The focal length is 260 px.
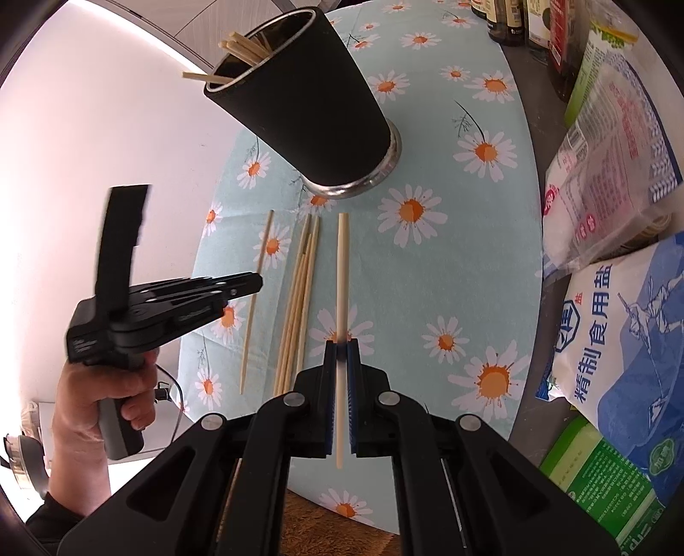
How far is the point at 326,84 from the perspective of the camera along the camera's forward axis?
13.9 cm

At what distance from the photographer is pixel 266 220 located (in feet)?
0.981

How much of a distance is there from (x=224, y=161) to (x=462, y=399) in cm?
176.0

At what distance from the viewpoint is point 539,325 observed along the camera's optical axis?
0.524 feet

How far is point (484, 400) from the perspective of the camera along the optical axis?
170 millimetres

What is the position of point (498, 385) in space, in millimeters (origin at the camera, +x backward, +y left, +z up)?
(-167, -124, -79)

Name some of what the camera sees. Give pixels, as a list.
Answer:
- paler chopstick [342,274]

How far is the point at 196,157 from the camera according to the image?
1.267 metres

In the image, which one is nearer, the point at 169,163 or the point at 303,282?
the point at 303,282

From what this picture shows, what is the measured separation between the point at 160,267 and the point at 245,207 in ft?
4.202

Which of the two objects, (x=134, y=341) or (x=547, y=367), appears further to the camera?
(x=547, y=367)

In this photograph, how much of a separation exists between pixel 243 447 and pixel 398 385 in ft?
0.535

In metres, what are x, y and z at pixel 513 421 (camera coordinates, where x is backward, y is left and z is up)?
(-0.153, -0.139, -0.109)

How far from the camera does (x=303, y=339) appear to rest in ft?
0.817

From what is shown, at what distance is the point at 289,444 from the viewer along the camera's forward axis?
0.215 feet

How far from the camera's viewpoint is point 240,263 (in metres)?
0.307

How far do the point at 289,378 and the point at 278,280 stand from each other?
0.339 ft

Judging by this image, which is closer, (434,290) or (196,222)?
(434,290)
